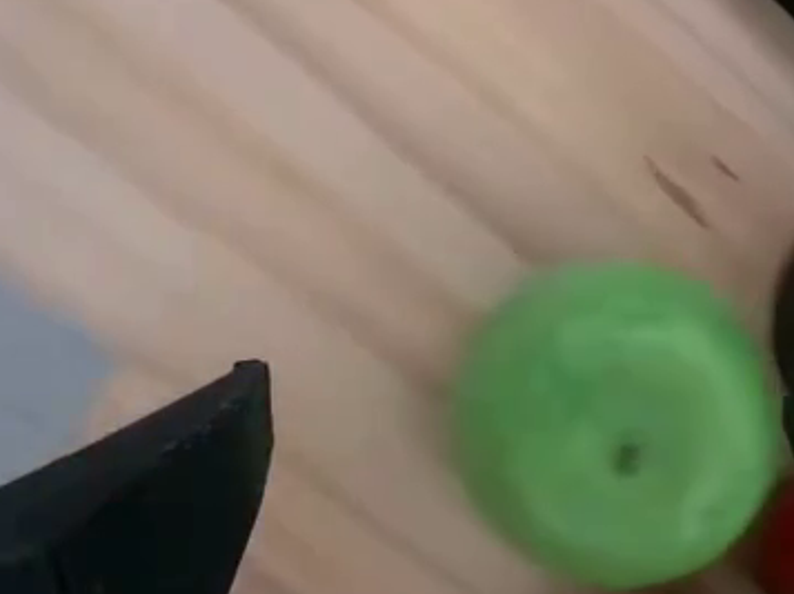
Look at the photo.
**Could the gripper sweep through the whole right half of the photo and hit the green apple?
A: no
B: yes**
B

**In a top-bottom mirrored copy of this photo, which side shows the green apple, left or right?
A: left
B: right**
B

